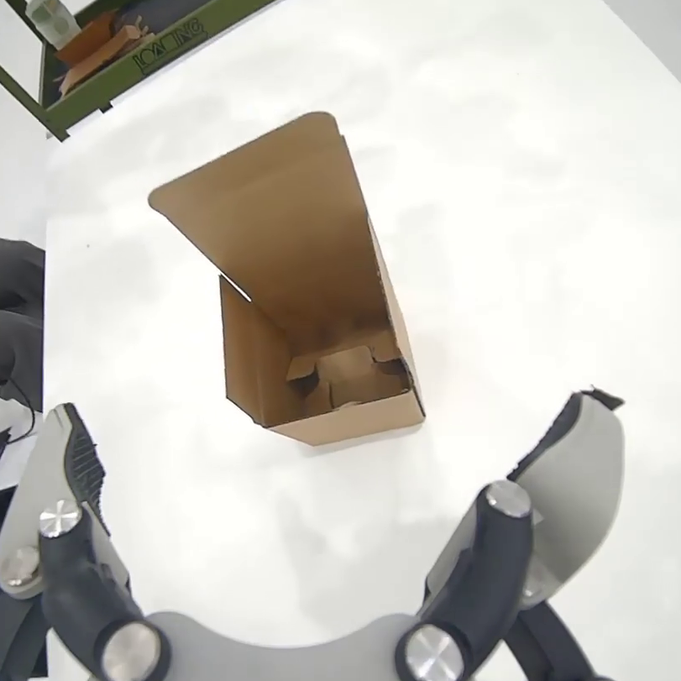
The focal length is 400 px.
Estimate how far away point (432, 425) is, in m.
0.263
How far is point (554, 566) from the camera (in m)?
0.073
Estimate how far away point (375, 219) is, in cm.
31.8
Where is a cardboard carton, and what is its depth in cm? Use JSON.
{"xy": [319, 363], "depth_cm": 29.4}
